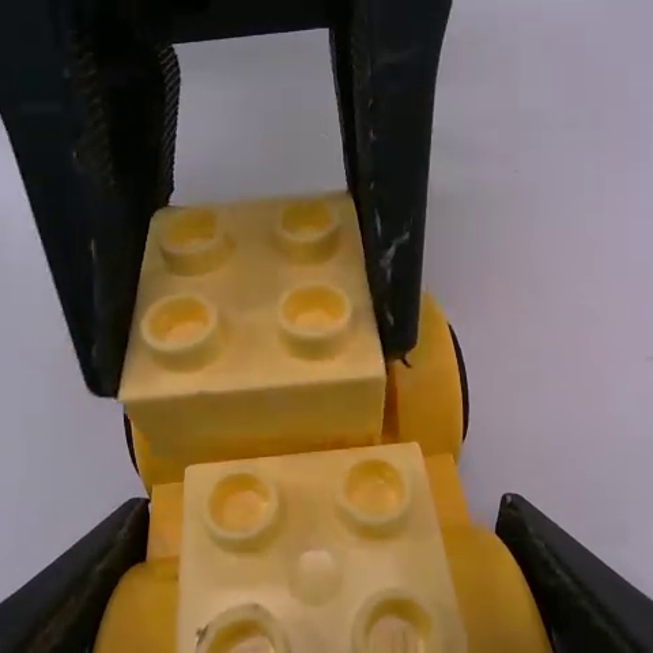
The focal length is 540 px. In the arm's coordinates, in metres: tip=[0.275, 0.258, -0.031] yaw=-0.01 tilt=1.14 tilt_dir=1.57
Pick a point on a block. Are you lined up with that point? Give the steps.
Block: at (313, 551)
Where the gripper would land, going straight down: (329, 528)
Offset right in the picture ≈ -0.001 m
Offset up in the picture ≈ -0.012 m
Picture right, in the arm's axes = (cos(yaw), sin(yaw)) = (cos(-0.01), sin(-0.01)) = (1.000, -0.010)
Picture up, in the arm's axes = (-sin(yaw), cos(yaw)) = (0.010, 1.000)
Move = offset right · picture right + offset up · picture up = -0.001 · (1.000, -0.010) + (-0.012) · (0.010, 1.000) = (-0.001, -0.012) m
Goal = tip + move = (0.275, 0.258) + (-0.001, -0.012) = (0.274, 0.246) m
Length of the move = √((-0.001)² + (-0.012)²) = 0.012 m
Lined up (within 0.02 m)? 0.012 < 0.02, so yes
